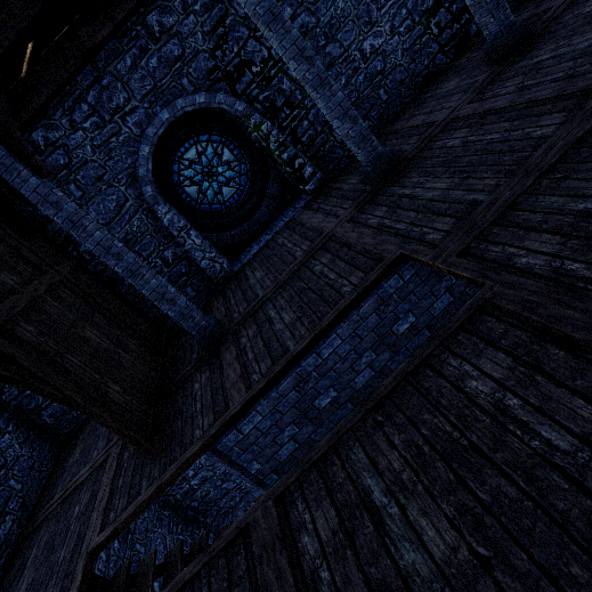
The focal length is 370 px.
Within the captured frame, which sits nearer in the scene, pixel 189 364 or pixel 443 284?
pixel 443 284

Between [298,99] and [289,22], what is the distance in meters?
3.00

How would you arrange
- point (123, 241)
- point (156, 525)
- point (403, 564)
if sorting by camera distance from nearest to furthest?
point (403, 564)
point (123, 241)
point (156, 525)

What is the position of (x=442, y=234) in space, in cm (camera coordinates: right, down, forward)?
(177, -77, 459)

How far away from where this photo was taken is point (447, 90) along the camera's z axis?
799cm

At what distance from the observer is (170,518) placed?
1096cm

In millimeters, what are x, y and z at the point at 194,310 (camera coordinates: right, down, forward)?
(-1955, 271, 6850)

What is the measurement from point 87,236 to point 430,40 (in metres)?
9.32

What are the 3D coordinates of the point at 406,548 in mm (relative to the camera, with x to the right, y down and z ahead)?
(707, 1634, 2510)

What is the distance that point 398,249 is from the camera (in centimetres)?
496

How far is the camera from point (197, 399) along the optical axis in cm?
606

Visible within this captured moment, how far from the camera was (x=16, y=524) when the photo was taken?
24.2ft

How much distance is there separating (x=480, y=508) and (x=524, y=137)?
14.7ft

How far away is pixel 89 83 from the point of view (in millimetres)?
7415

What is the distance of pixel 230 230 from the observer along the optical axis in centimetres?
1012

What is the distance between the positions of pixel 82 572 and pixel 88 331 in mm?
3615

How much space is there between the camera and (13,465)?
815cm

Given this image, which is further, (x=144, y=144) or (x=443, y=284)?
(x=144, y=144)

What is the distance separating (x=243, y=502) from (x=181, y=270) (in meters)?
7.95

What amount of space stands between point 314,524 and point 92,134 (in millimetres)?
8588

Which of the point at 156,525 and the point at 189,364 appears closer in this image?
the point at 189,364

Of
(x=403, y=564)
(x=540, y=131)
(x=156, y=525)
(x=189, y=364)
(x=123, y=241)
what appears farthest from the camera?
(x=156, y=525)

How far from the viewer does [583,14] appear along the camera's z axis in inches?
238
